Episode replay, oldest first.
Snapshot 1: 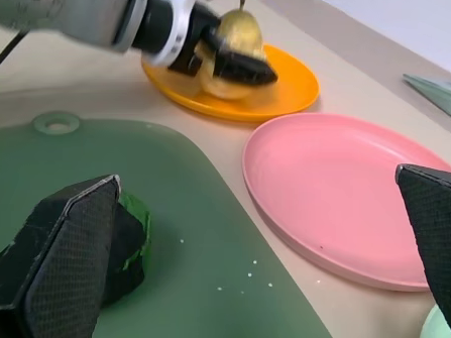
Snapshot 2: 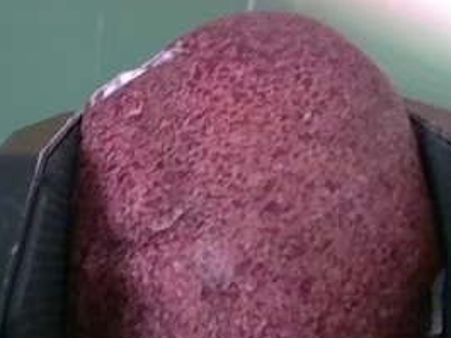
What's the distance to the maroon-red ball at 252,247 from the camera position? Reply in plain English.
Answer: Somewhere near 0.073 meters.
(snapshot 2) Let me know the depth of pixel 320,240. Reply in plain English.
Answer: The depth is 0.073 meters.
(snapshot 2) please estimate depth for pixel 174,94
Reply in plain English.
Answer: 0.082 meters.
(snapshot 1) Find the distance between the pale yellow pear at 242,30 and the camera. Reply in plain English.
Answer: Its depth is about 0.359 meters.
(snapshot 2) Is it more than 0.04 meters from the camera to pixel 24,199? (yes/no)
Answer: yes
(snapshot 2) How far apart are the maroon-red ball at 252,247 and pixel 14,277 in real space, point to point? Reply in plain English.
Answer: Somewhere around 0.025 meters.
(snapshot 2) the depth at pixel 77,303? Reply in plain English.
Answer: Depth: 0.077 meters.
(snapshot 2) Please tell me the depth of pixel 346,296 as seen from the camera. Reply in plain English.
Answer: It's 0.073 meters away.
